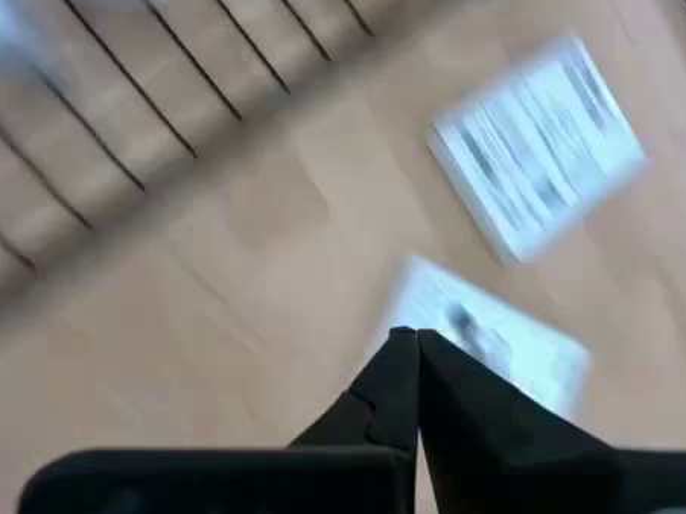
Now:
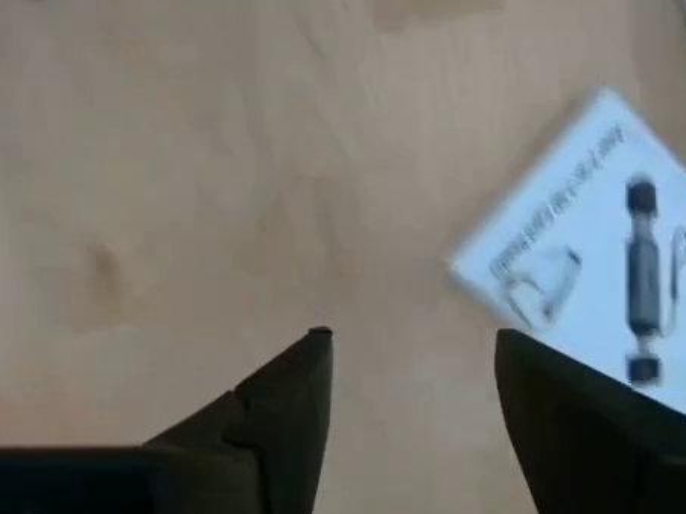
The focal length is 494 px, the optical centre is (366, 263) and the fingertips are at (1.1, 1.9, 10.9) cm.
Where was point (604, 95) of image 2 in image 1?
[416, 260]
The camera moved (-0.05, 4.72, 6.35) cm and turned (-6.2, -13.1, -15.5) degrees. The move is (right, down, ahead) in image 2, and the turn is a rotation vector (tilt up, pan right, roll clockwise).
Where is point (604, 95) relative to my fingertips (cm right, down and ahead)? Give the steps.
In image 1: (416, 260)
Lens distortion: small
Without the rotation = (416, 260) rotated by (6.2, 13.1, 15.5) degrees = (541, 235)
Parallax in y = 235 - 95 = 140 px
Pixels from centre = 235 - 263 = -28 px
Depth = (focal length * move down - pixels from centre * move ahead) / parallax = (494 * 4.72 - (-28) * 6.35) / 140 = (2331.68 - (-177.8)) / 140 = 2509.48 / 140 = 17.9 cm
Right of the camera = (x - centre x) * depth / focal length = (604 - 366) * 17.9 / 494 = 8.6 cm
Down from the camera = (y - centre y) * depth / focal length = (95 - 263) * 17.9 / 494 = -6.1 cm
Offset = (right, down, depth) - fingertips = (8.6, -6.1, 17.9) - (1.1, 1.9, 10.9) = (7.5, -8.0, 7.0) cm
Would closing now pinch that exact spot? no
